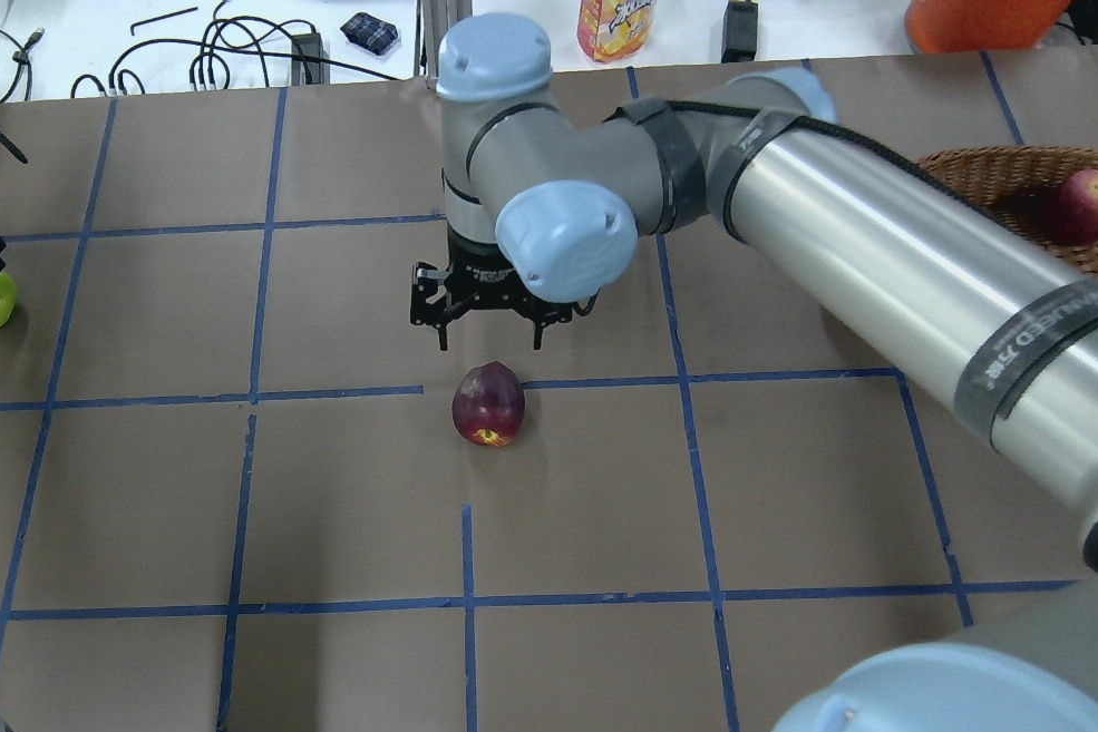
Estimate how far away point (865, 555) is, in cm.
78.5
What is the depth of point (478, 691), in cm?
74.9
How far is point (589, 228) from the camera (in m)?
0.446
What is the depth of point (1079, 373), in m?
0.292
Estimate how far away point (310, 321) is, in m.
0.938
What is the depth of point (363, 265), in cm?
95.7
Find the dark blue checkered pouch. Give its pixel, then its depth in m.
(371, 35), 1.212 m
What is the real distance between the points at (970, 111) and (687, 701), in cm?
83.3
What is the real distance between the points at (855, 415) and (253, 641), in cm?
68.0
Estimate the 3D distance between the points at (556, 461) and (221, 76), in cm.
78.6
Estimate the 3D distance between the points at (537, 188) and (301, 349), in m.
0.511
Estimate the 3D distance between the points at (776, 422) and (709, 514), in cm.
13.4
